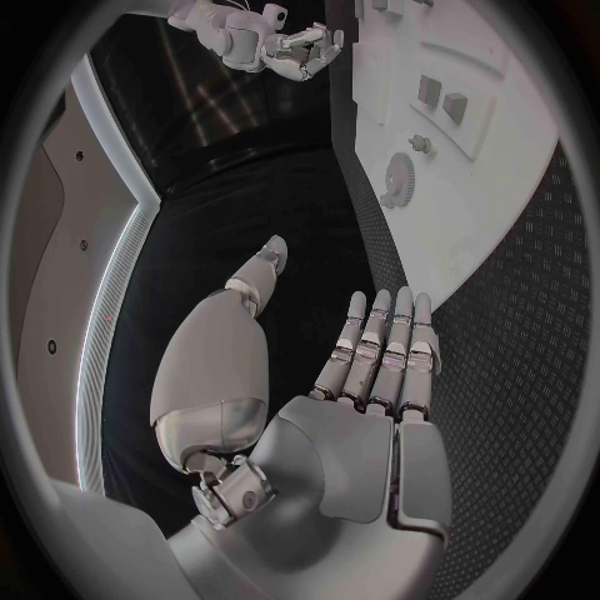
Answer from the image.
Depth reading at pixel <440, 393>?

16.7 centimeters.

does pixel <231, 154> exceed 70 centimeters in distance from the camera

Yes.

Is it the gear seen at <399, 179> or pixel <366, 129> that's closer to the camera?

The gear seen at <399, 179>.

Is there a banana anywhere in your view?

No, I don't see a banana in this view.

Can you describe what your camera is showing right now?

A grey robotic hand with its fingers extended is in the foreground, with a white surface holding a toothed wheel and small blocks at the upper right, and another robotic hand at the top.

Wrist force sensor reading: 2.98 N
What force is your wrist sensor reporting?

2.98 N

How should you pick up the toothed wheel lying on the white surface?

Grip it gently by its outer rim.

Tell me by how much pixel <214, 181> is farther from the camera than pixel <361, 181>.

79.2 centimeters.

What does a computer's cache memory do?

It keeps frequently used data close to the processor so it can be reached quickly.

